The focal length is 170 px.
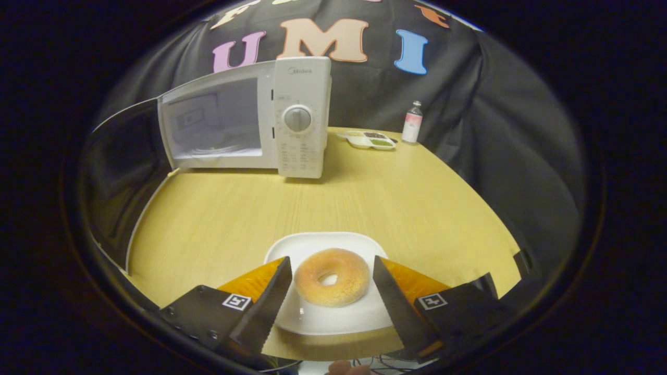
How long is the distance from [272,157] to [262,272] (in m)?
0.247

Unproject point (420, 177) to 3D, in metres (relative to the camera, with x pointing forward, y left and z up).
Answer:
(0.363, -0.205, 0.038)

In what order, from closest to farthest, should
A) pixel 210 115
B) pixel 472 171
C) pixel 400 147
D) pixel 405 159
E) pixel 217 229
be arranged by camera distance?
pixel 217 229 → pixel 210 115 → pixel 405 159 → pixel 400 147 → pixel 472 171

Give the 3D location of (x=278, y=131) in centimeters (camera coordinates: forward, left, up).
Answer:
(23.6, 8.7, 10.6)

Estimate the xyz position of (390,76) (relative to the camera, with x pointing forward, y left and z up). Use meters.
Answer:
(0.514, -0.232, 0.540)

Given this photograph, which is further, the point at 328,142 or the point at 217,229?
the point at 328,142

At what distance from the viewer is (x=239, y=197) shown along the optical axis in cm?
26.1

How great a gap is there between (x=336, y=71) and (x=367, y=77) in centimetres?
12.9

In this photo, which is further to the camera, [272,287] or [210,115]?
[210,115]

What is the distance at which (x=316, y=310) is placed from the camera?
124 millimetres

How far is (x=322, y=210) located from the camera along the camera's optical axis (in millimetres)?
253

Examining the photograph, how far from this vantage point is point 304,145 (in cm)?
25.5

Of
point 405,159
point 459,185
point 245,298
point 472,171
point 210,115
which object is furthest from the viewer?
point 472,171

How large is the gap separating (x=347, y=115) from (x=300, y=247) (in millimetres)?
639

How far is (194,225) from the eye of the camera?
193 mm

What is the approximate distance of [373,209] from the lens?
0.859 ft

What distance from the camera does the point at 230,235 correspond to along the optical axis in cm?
19.3

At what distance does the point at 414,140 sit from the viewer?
55.6 centimetres

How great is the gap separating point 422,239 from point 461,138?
0.858 metres

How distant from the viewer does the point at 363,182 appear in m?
0.326

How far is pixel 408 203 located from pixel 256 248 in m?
0.256

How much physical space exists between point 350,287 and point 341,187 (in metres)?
0.208

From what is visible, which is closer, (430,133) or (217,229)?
(217,229)
